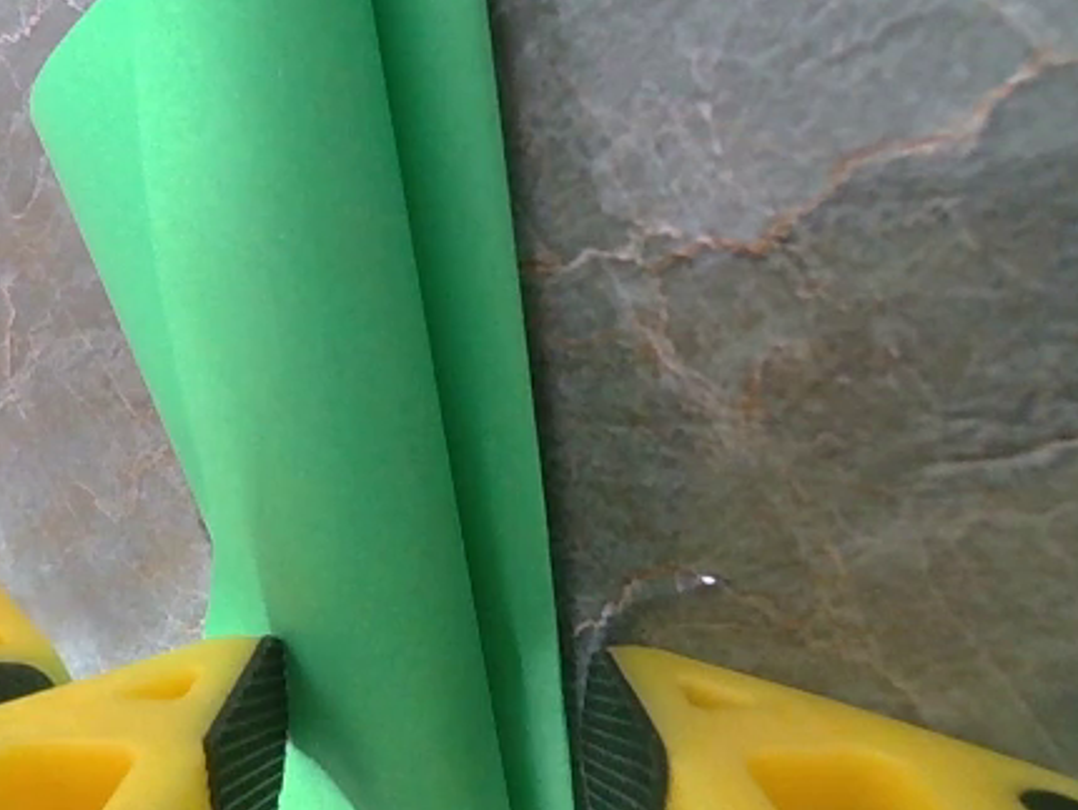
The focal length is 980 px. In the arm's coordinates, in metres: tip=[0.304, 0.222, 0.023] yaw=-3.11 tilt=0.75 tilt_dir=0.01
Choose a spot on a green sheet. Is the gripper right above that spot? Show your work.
Green sheet: pixel (266, 116)
Where the gripper would land: (445, 679)
Offset right in the picture ≈ -0.014 m
Offset up in the picture ≈ 0.053 m
Picture right, in the arm's axes = (cos(yaw), sin(yaw)) = (cos(-3.11), sin(-3.11)) = (-1.000, -0.032)
Picture up, in the arm's axes = (-sin(yaw), cos(yaw)) = (0.032, -1.000)
Move = offset right * picture right + offset up * picture up = -0.014 * (-1.000, -0.032) + 0.053 * (0.032, -1.000) = (0.016, -0.053) m
New position = tip + move = (0.304, 0.222) + (0.016, -0.053) = (0.320, 0.169) m
Length of the move = sqrt(0.016^2 + (-0.053)^2) = 0.055 m
Lined up (within 0.02 m)? 0.055 >= 0.02, so no
